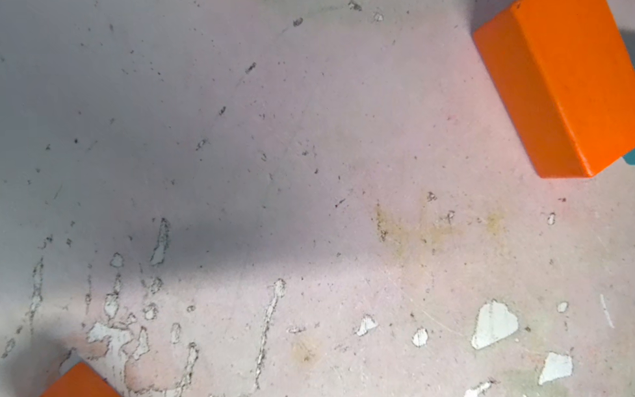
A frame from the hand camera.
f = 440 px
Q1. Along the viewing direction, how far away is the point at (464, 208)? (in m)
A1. 0.168

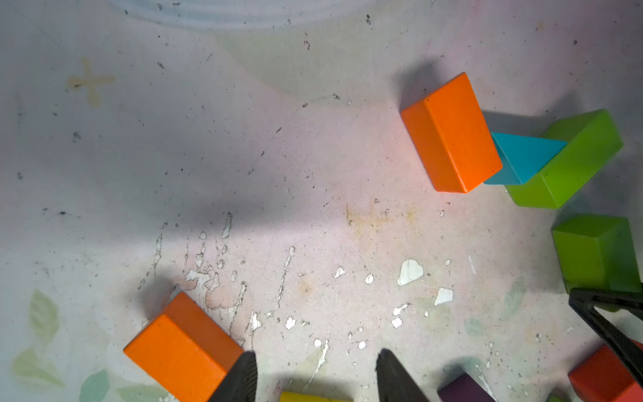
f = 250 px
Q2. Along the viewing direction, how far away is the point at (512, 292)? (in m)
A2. 0.201

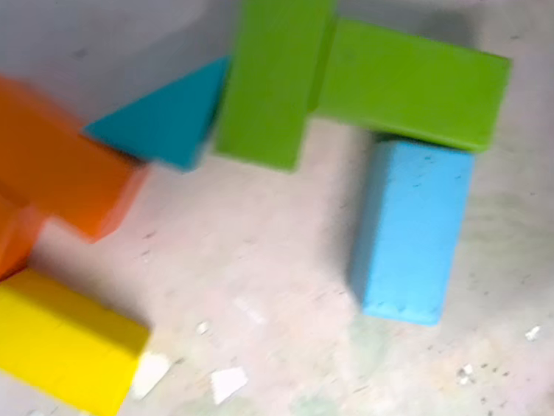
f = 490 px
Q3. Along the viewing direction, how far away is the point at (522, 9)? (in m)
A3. 0.189

